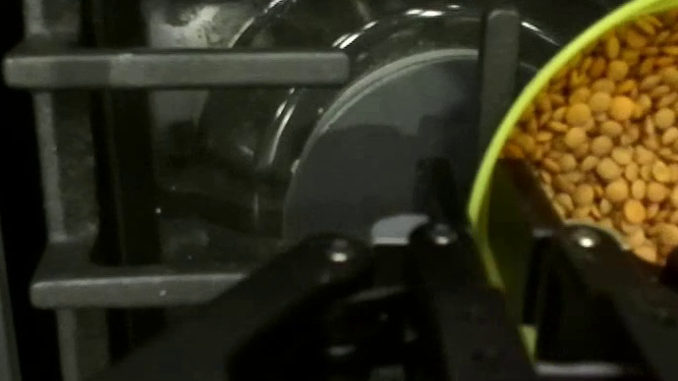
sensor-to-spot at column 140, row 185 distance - 25.6 cm
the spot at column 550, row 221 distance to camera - 13.7 cm
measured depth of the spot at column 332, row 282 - 11.3 cm
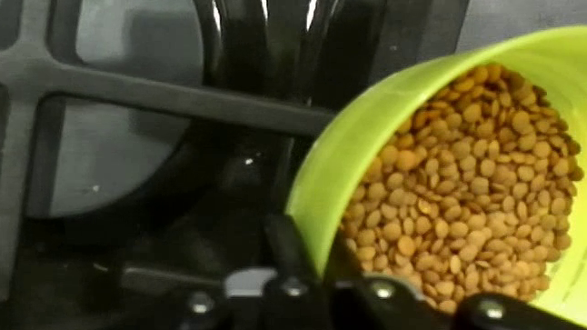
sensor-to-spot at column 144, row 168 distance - 23.1 cm
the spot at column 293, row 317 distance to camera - 11.7 cm
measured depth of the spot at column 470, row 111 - 20.2 cm
